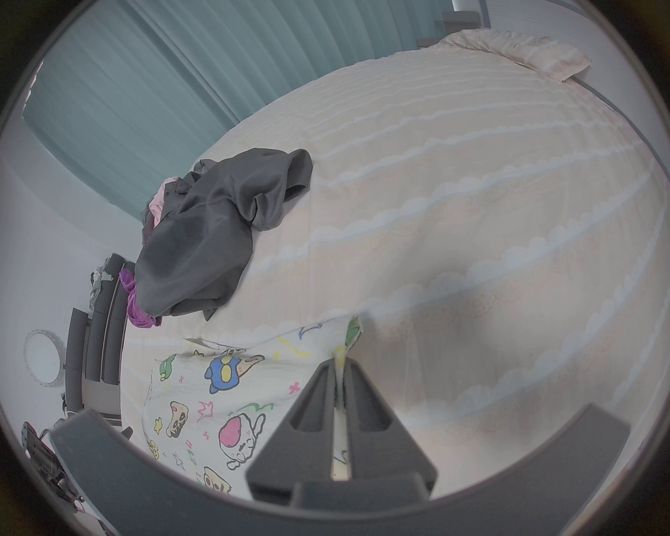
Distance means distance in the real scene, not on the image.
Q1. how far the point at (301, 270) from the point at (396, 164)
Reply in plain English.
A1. From the point at (301, 270) to the point at (396, 164) it is 15 cm.

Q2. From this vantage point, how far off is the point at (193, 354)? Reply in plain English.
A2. The z-distance from the camera to the point at (193, 354) is 16 cm.

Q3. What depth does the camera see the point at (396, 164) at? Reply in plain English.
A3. The point at (396, 164) appears at a camera distance of 17 cm.

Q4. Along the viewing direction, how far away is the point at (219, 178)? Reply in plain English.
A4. Seen from the camera, the point at (219, 178) lies at a depth of 20 cm.

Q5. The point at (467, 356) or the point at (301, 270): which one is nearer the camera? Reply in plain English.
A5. Of the point at (467, 356) and the point at (301, 270), nearest the camera position is the point at (467, 356).

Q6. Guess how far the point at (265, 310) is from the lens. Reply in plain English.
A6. The range from the camera to the point at (265, 310) is 17 cm.

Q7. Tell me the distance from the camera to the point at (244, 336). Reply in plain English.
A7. In camera coordinates, the point at (244, 336) has a depth of 16 cm.

